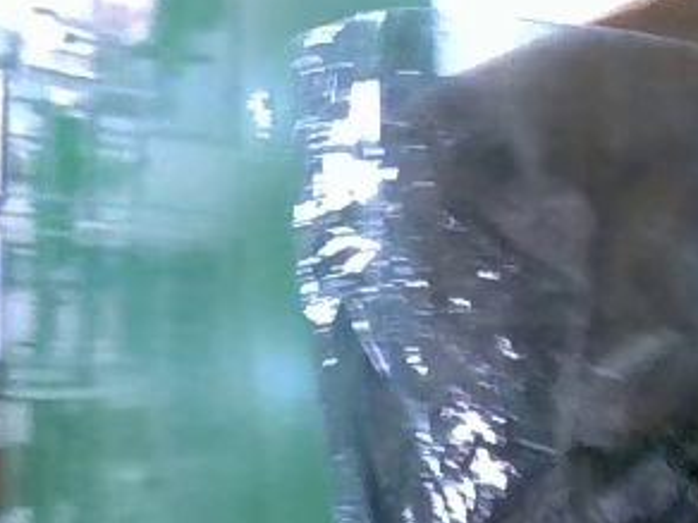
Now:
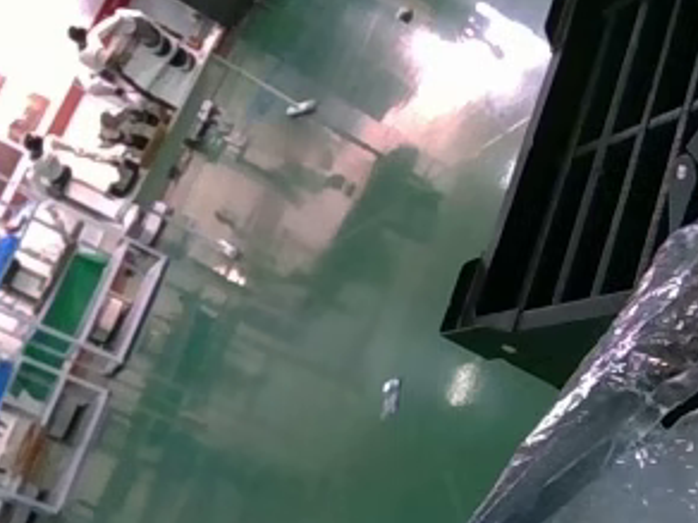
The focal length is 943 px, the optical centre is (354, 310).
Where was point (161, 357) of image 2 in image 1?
[37, 176]
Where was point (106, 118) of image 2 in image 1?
out of view
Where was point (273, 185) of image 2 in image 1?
out of view
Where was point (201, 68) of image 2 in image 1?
out of view
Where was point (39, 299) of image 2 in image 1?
out of view
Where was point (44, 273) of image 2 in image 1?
out of view
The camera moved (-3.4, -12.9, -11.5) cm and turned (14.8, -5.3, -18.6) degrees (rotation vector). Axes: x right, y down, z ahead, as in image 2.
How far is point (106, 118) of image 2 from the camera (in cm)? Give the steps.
Same point in image 1: out of view, so can't triangulate
Estimated depth ≈ 494.9 cm
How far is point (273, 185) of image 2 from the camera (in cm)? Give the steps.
Same point in image 1: out of view, so can't triangulate
Estimated depth ≈ 529.3 cm
